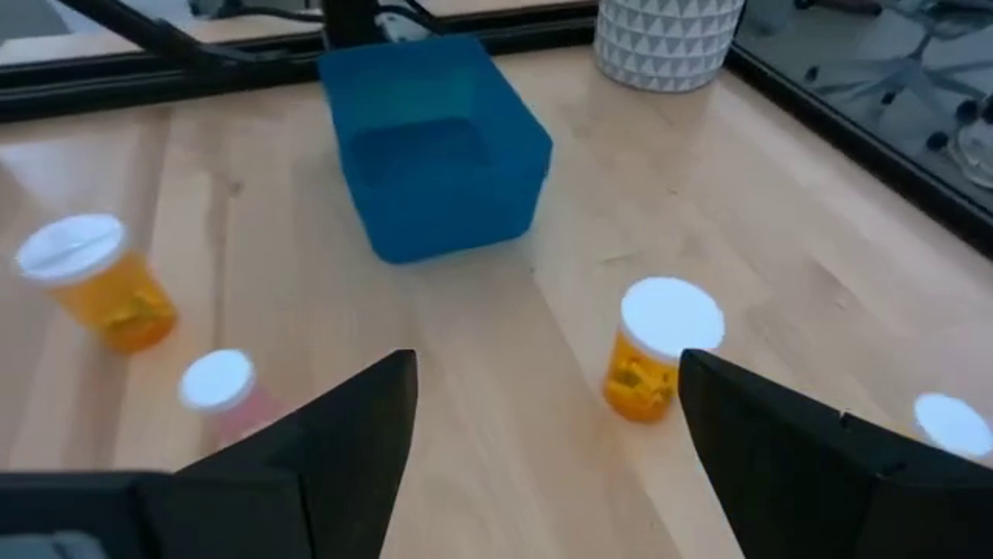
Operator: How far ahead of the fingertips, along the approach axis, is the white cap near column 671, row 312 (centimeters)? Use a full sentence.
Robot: In the gripper's forward direction, the gap from the tips to the white cap near column 671, row 312 measures 10.2 cm.
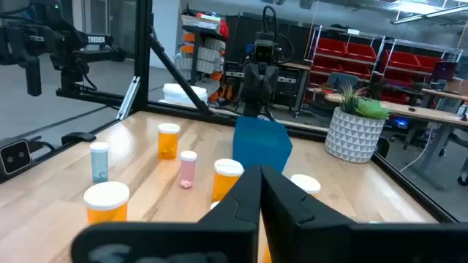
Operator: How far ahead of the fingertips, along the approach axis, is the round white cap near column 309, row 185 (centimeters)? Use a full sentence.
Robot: In the gripper's forward direction, the gap from the tips to the round white cap near column 309, row 185 measures 20.3 cm.
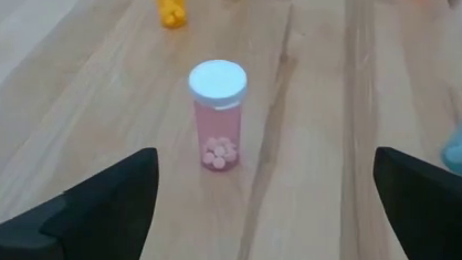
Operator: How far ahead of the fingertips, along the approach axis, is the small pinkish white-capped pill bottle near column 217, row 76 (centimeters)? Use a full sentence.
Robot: In the gripper's forward direction, the gap from the tips to the small pinkish white-capped pill bottle near column 217, row 76 measures 6.3 cm.
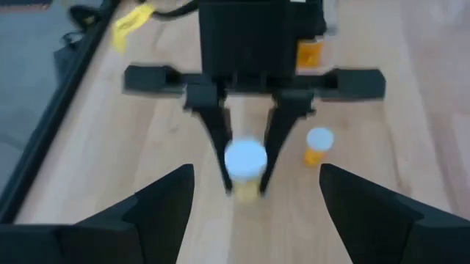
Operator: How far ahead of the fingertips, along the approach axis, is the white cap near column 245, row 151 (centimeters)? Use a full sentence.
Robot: In the gripper's forward direction, the gap from the tips to the white cap near column 245, row 151 measures 3.7 cm.
